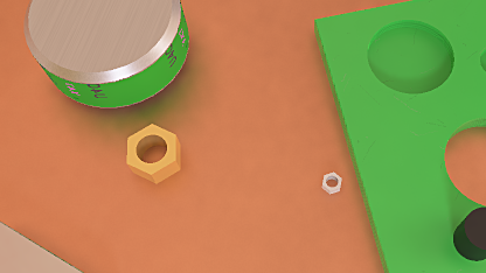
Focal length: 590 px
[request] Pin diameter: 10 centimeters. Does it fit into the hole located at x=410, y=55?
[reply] Nope.
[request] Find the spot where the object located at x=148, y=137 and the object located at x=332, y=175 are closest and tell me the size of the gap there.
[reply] 8 centimeters.
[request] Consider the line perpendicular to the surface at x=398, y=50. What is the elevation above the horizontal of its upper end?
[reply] 90 deg.
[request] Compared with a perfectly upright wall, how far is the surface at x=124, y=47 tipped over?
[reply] 90 deg.
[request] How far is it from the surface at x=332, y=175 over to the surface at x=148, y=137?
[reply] 10 centimeters.
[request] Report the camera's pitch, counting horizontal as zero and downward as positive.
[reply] 64 deg.
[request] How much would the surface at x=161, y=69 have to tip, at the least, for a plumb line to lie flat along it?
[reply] 0 deg.
